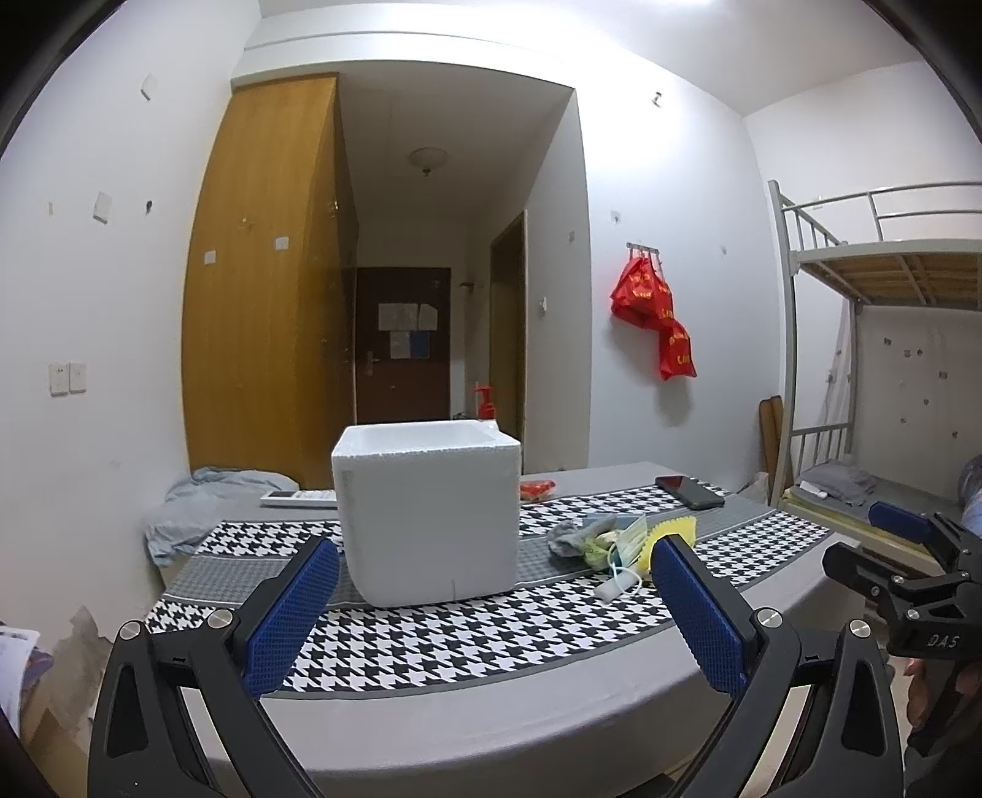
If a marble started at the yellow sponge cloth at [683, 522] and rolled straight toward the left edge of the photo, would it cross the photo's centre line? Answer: Yes
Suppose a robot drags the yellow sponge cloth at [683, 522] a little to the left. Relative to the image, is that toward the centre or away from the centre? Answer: Toward the centre
